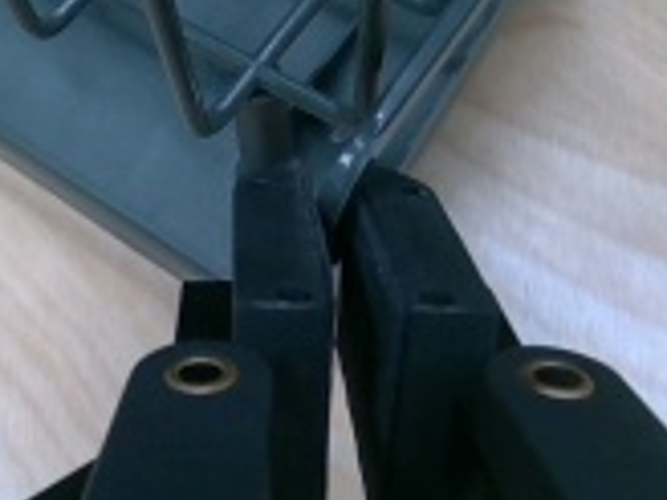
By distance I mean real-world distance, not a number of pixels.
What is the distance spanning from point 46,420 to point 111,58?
0.195 ft

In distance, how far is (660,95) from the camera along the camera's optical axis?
162 millimetres

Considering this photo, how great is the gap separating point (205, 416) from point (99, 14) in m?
0.100

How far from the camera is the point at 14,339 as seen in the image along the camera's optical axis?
14.4cm

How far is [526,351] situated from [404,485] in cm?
1.6

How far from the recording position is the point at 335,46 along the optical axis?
134 millimetres

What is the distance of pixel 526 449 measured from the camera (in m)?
0.066

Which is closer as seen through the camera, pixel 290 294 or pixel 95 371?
pixel 290 294

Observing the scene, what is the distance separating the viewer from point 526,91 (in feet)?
0.532

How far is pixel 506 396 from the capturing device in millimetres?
72

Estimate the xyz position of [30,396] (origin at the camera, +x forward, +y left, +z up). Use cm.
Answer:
(14.0, 4.9, -2.4)

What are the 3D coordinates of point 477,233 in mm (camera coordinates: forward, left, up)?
(152, -24, 3)

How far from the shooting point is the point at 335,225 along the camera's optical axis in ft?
0.331

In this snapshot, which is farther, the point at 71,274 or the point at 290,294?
the point at 71,274

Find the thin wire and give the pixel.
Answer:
(335, 172)

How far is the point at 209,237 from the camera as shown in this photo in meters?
0.124

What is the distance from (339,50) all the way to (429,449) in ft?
0.235
